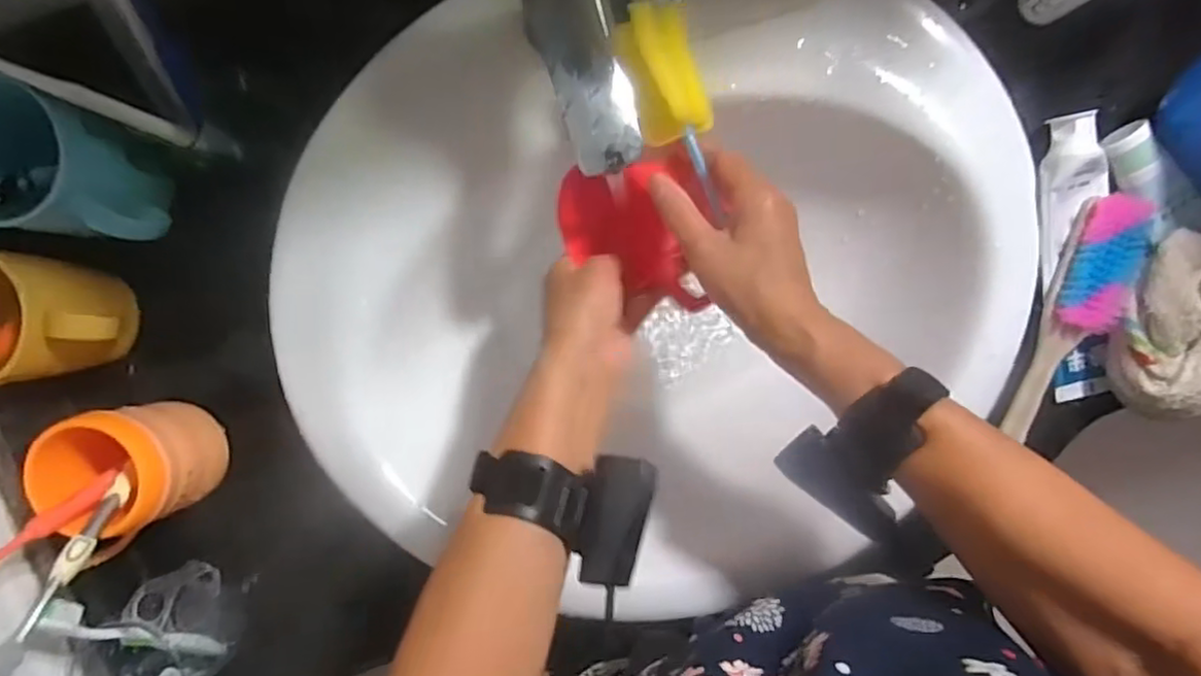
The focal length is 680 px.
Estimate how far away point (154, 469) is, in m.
0.413
